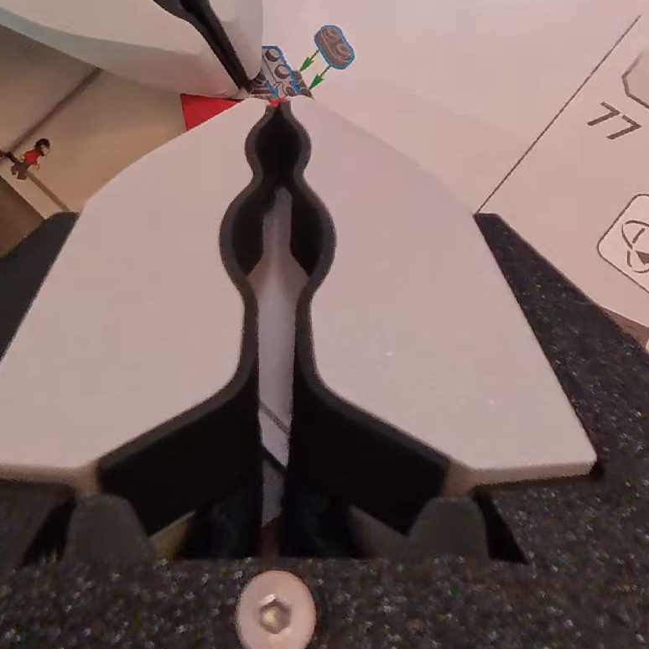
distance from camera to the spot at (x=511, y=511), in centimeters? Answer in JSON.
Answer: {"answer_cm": 6.7}
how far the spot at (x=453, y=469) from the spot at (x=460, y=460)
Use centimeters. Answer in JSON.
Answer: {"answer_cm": 0.1}
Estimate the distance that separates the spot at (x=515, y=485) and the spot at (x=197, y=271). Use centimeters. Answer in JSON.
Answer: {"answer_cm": 4.3}
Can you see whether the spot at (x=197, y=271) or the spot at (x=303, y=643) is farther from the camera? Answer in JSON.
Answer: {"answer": "spot at (x=197, y=271)"}
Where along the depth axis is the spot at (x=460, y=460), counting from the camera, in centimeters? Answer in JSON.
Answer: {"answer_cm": 7.0}
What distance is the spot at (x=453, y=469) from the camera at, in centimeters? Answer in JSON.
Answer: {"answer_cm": 7.0}
